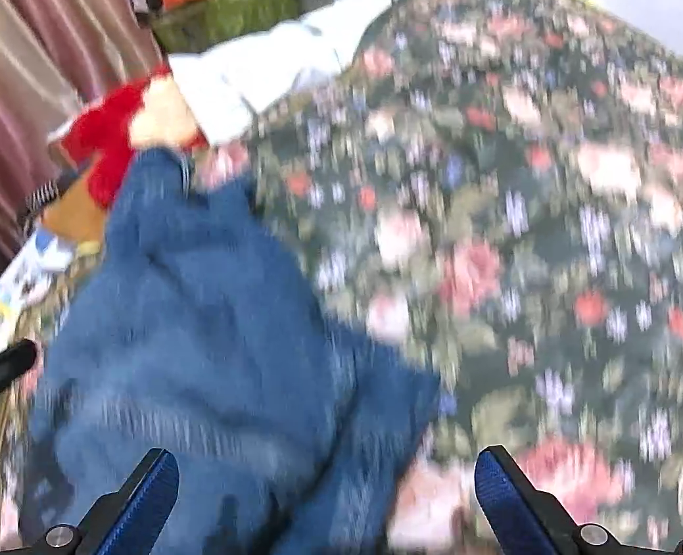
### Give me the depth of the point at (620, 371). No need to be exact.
8 in

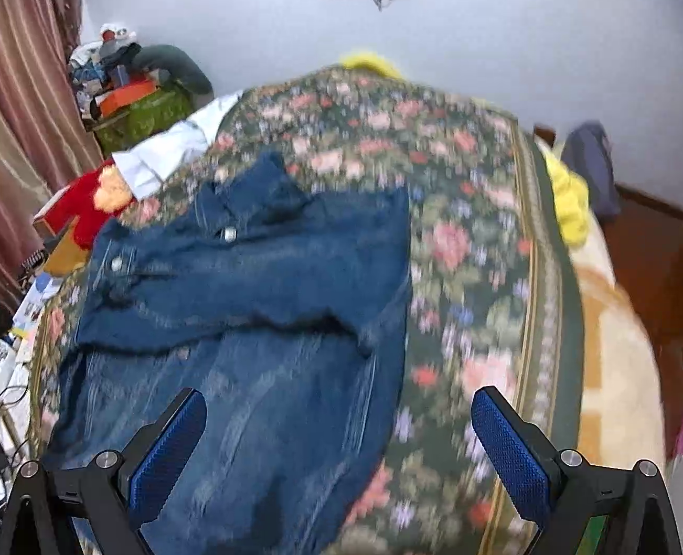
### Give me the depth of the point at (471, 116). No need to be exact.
22 in

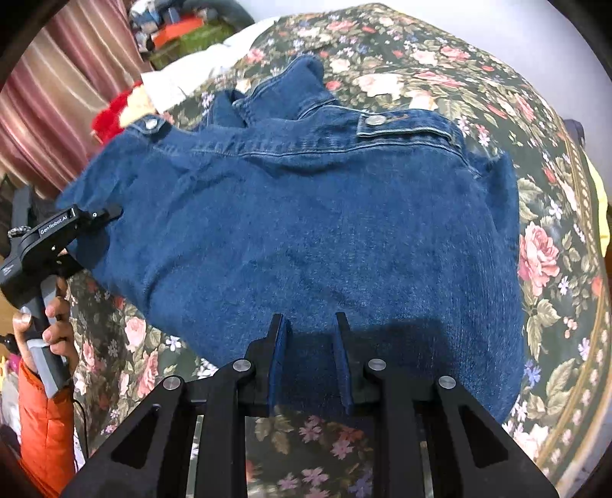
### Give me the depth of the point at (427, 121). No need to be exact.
5 in

